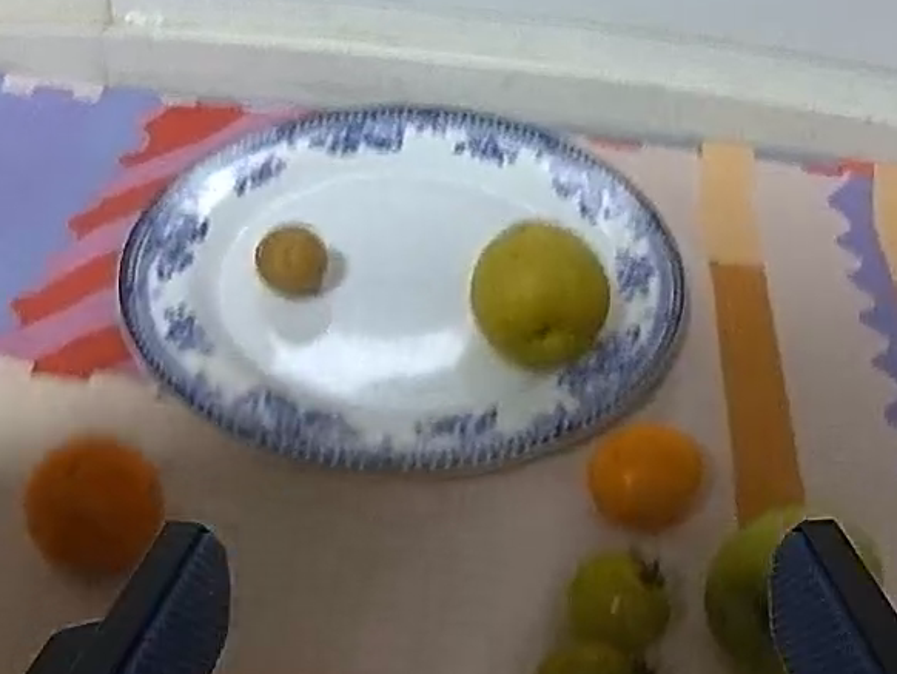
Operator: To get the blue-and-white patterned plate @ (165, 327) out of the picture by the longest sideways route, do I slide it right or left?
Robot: right
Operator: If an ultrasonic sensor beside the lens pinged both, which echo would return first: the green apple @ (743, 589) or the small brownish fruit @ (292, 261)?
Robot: the green apple
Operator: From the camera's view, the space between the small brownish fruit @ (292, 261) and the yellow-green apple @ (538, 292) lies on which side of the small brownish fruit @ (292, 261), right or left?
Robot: right
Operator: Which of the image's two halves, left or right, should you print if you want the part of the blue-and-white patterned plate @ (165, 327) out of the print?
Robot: right
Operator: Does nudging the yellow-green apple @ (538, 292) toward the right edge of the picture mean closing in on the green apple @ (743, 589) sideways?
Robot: yes
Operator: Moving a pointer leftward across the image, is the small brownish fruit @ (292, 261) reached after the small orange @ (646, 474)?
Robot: yes
